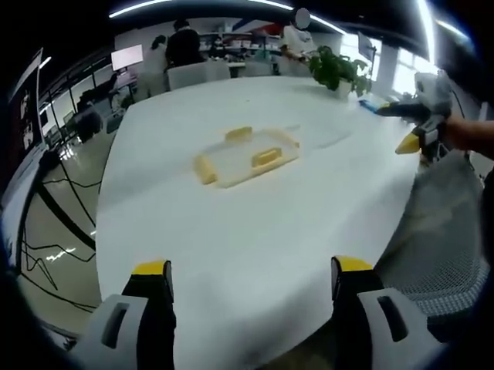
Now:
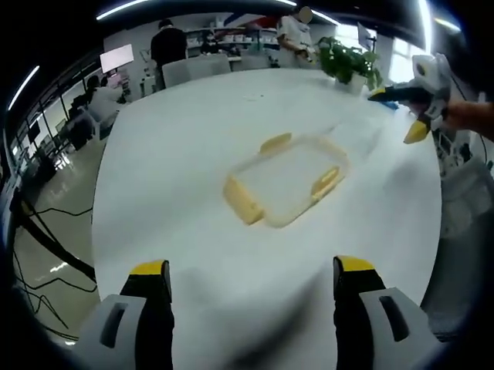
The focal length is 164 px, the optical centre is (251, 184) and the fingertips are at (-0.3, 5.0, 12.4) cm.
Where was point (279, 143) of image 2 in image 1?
[241, 134]
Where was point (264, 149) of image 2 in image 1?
[228, 138]
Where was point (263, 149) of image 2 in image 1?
[227, 137]
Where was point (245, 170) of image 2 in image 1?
[213, 153]
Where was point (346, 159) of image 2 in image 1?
[298, 149]
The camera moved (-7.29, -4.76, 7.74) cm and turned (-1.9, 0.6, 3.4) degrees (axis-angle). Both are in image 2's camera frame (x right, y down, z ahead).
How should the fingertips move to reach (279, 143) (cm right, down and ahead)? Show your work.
Match in image 1: (241, 134)
Lens distortion: small
Corrected for the turn = (241, 134) rotated by (1.9, -0.6, -3.4) degrees = (236, 129)
Shift in x = 236 - 279 = -43 px
Pixels from centre = 236 - 251 = -15 px
Depth = (focal length * move right - pixels from centre * move ahead) / shift = (164 * (-7.29) - (-15) * 7.74) / (-43) = (-1195.56 - (-116.1)) / (-43) = -1079.46 / (-43) = 25.1 cm
Right of the camera ≈ 4.4 cm
Down from the camera ≈ -6.4 cm
From the fingertips = (right, down, depth) - fingertips = (4.4, -6.4, 25.1) - (-0.3, 5.0, 12.4) = (4.7, -11.4, 12.7) cm
If I closed now, would that point be between the fingertips? no
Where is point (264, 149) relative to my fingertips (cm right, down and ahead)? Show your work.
Match in image 1: (228, 138)
Lens distortion: small
Corrected for the turn = (228, 138) rotated by (1.9, -0.6, -3.4) degrees = (223, 134)
Shift in x = 223 - 264 = -41 px
Pixels from centre = 223 - 251 = -28 px
Depth = (focal length * move right - pixels from centre * move ahead) / shift = (164 * (-7.29) - (-28) * 7.74) / (-41) = (-1195.56 - (-216.72)) / (-41) = -978.84 / (-41) = 23.9 cm
Right of the camera = (x - centre x) * depth / focal length = (264 - 251) * 23.9 / 164 = 1.9 cm
Down from the camera = (y - centre y) * depth / focal length = (149 - 184) * 23.9 / 164 = -5.1 cm
From the fingertips = (right, down, depth) - fingertips = (1.9, -5.1, 23.9) - (-0.3, 5.0, 12.4) = (2.2, -10.1, 11.5) cm
If I closed now, would that point be between the fingertips? no
